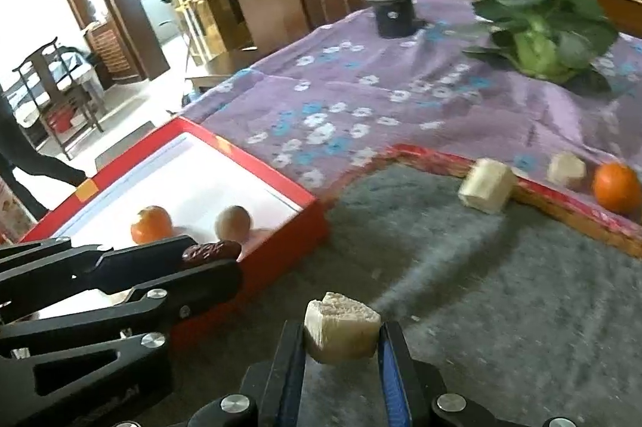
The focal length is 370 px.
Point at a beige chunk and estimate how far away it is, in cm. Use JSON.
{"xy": [339, 334], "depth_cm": 11.2}
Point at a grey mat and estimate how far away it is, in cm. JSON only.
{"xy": [539, 324], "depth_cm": 16.3}
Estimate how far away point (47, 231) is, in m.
0.315
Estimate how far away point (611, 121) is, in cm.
22.8
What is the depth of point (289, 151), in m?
0.315
